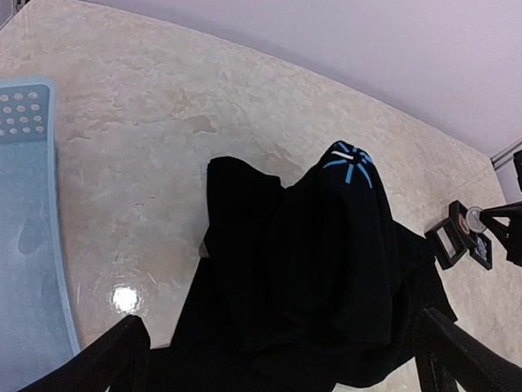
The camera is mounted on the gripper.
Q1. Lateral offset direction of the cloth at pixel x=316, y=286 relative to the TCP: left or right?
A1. right

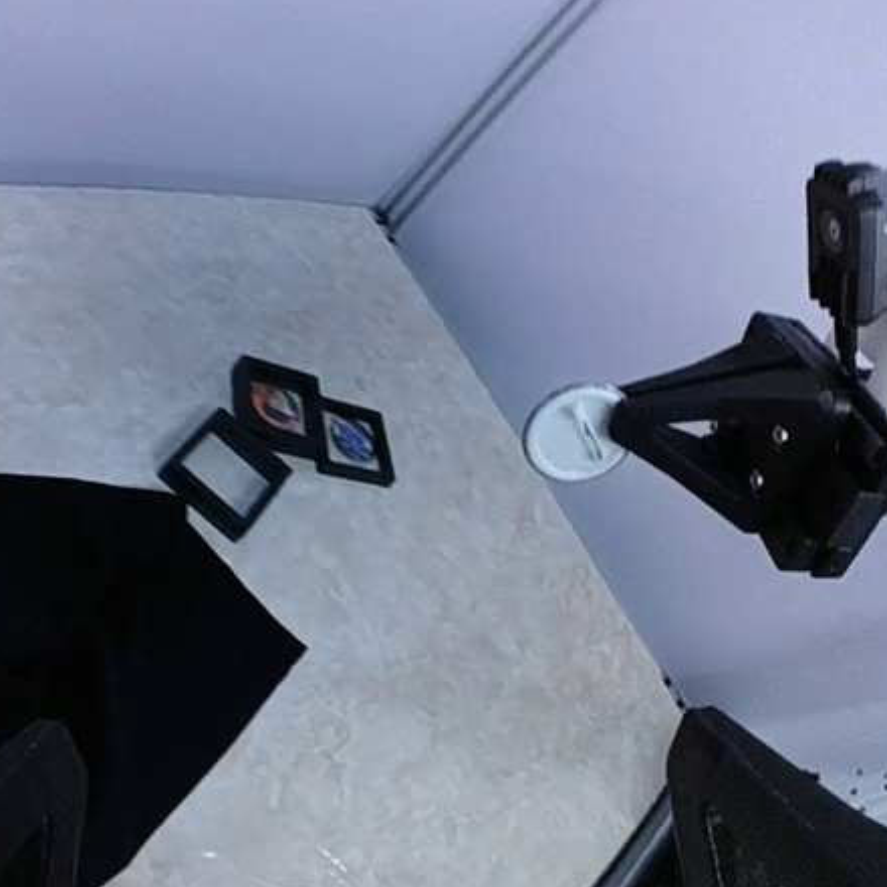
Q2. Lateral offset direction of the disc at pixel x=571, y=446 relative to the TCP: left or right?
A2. right

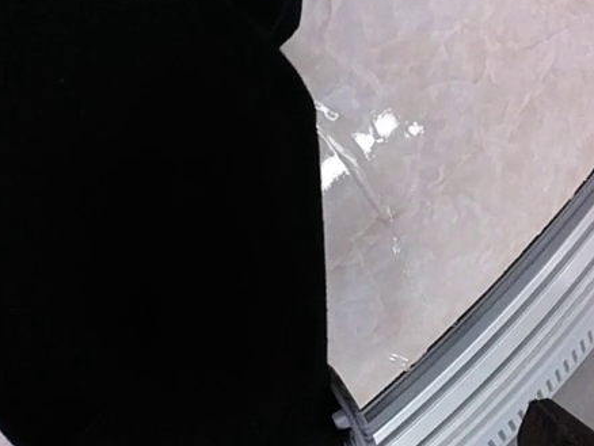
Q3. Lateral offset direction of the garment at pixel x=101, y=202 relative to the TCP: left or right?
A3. left

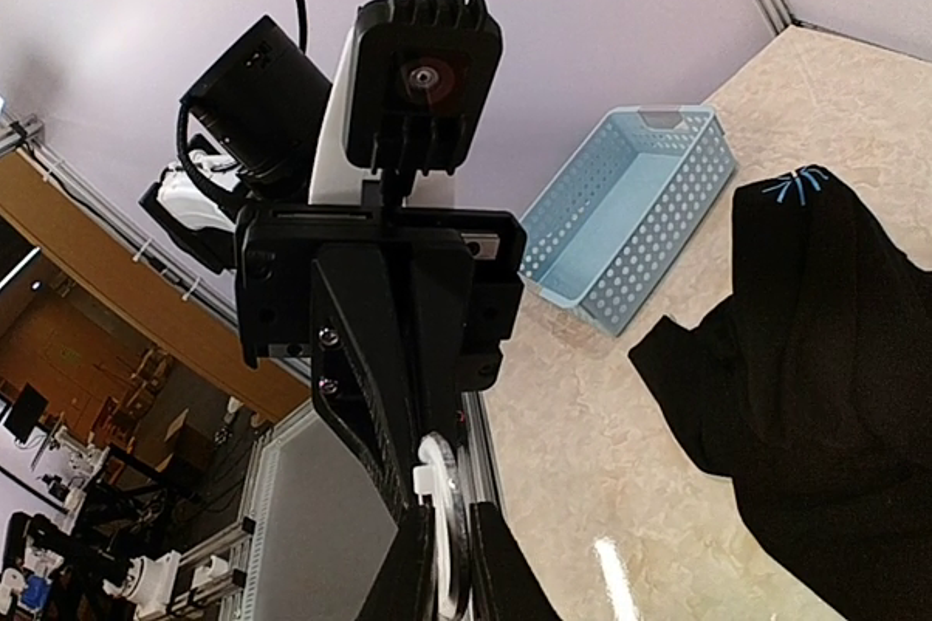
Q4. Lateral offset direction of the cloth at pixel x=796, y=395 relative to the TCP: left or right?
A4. right

